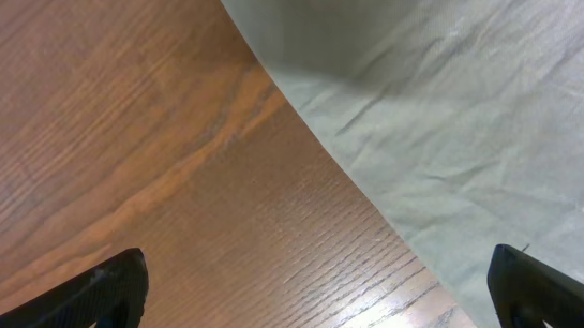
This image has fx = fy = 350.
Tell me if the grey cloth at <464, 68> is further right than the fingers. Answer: Yes.
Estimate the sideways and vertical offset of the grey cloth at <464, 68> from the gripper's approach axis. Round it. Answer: It's 9 cm right and 3 cm up.
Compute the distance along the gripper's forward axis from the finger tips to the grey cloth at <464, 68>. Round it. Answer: 14 cm ahead.
